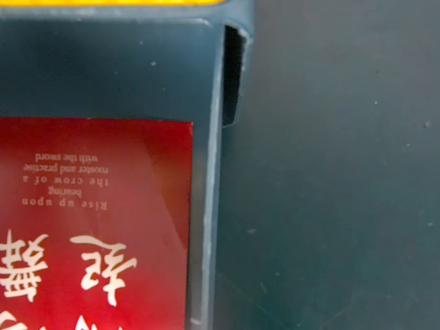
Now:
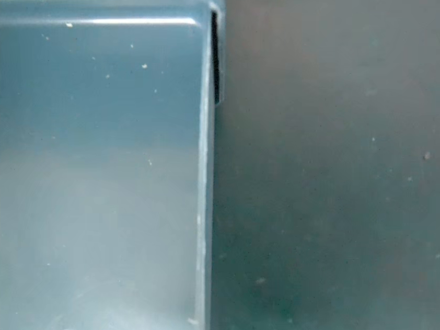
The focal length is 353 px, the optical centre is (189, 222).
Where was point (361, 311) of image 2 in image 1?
[349, 272]
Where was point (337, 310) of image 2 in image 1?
[326, 268]
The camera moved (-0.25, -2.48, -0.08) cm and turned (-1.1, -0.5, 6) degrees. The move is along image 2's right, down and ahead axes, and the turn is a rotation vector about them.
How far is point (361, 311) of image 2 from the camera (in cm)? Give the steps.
Match in image 1: (349, 272)
Lens distortion: small, but non-square pixels can throw off triangulation
Depth by eye ≈ 14.3 cm
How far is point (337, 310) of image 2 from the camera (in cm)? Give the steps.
Match in image 1: (326, 268)
Lens distortion: small, but non-square pixels can throw off triangulation
Depth by eye ≈ 14.4 cm
